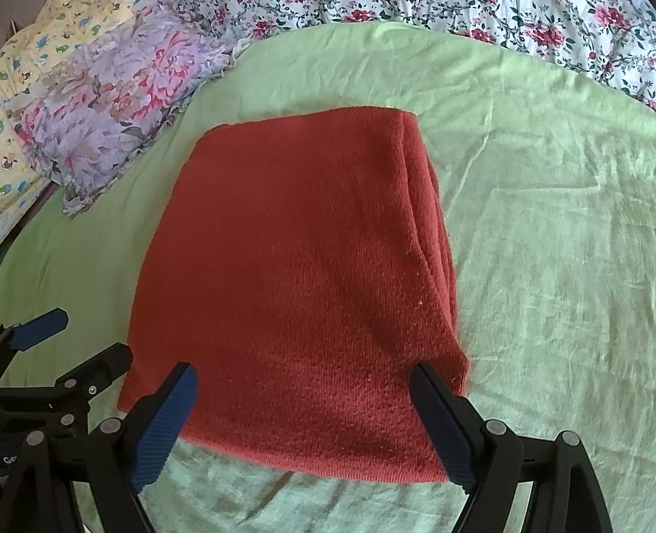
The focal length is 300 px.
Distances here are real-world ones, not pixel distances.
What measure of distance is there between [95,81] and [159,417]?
0.522m

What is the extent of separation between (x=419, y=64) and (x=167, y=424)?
0.392 meters

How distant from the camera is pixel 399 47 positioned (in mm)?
297

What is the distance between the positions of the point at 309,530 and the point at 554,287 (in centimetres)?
22.9

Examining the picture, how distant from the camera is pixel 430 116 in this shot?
0.851 feet

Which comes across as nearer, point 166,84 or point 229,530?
point 229,530

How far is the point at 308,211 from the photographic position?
0.196 meters

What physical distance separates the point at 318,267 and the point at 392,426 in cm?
9.7

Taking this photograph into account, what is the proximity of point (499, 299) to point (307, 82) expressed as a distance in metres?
0.329

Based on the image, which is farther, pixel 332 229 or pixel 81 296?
pixel 81 296

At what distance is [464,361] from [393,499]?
0.306ft

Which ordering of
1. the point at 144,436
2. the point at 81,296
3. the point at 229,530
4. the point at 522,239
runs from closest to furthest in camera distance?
the point at 144,436
the point at 229,530
the point at 522,239
the point at 81,296

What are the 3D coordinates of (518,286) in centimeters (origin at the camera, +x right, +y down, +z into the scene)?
(13.3, 1.2, 17.5)

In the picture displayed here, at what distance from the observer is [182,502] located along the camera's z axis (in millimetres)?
139

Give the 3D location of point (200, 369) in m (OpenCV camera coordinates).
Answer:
(-0.077, 0.062, 0.161)

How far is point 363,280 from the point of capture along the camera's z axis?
0.160 metres

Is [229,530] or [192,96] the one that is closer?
[229,530]

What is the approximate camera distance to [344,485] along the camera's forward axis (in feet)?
0.450

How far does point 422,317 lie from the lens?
13.8cm

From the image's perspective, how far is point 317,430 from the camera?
131 millimetres

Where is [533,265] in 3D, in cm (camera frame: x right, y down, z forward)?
(15.0, -0.3, 18.0)

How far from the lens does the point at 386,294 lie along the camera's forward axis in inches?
5.96

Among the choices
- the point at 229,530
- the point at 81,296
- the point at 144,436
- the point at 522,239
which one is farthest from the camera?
the point at 81,296
